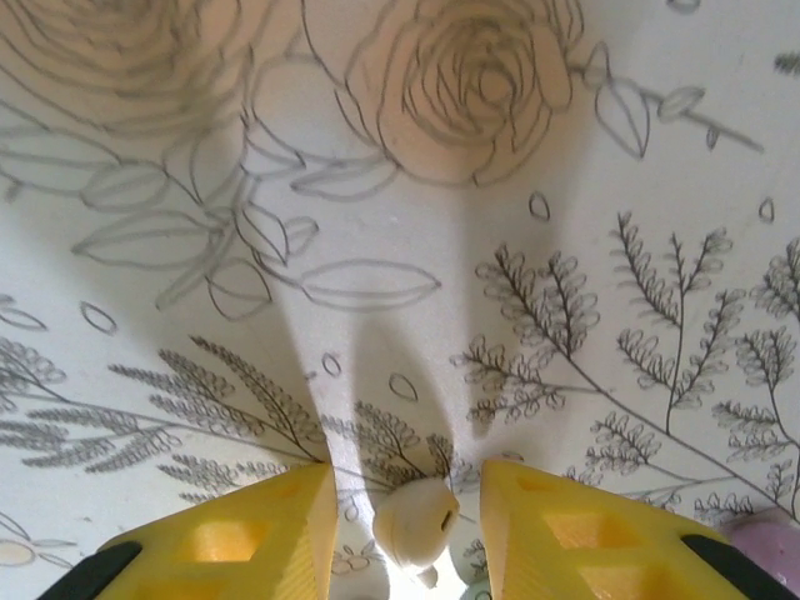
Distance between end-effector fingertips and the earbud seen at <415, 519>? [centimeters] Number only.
0.7
